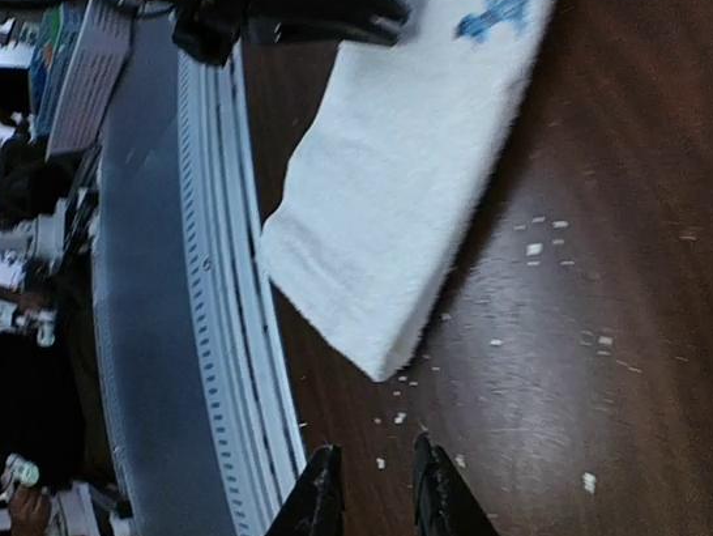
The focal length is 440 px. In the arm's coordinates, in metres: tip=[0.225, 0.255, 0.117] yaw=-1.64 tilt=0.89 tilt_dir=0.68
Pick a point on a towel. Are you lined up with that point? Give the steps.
Towel: pixel (389, 166)
Spot straight below the gripper: (540, 390)
Error right in the picture ≈ -0.067 m
Error up in the picture ≈ 0.109 m
Picture right, in the arm's axes = (cos(yaw), sin(yaw)) = (cos(-1.64), sin(-1.64)) = (-0.069, -0.998)
Picture up, in the arm's axes = (-sin(yaw), cos(yaw)) = (0.998, -0.069)
Move = error right × picture right + error up × picture up = -0.067 × (-0.069, -0.998) + 0.109 × (0.998, -0.069) = (0.113, 0.059) m
Target = tip + move = (0.225, 0.255) + (0.113, 0.059) = (0.338, 0.314) m
Distance to move = √(0.113² + 0.059²) = 0.127 m
Lined up (within 0.02 m)? 0.127 ≥ 0.02, so no
